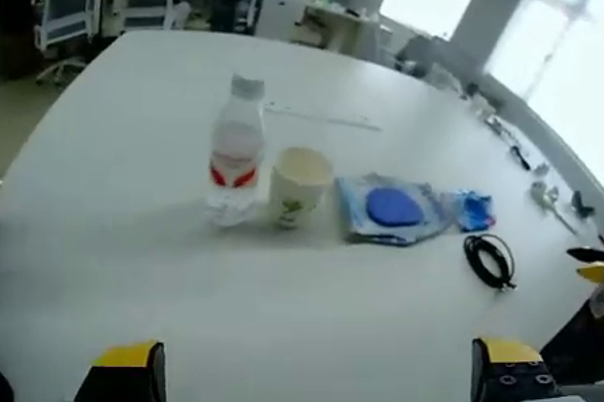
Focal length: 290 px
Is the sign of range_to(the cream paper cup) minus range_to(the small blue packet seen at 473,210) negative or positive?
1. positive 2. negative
2

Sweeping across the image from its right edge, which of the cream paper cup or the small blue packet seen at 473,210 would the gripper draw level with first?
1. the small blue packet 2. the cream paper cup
1

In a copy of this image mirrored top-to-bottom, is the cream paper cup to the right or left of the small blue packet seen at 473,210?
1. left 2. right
1

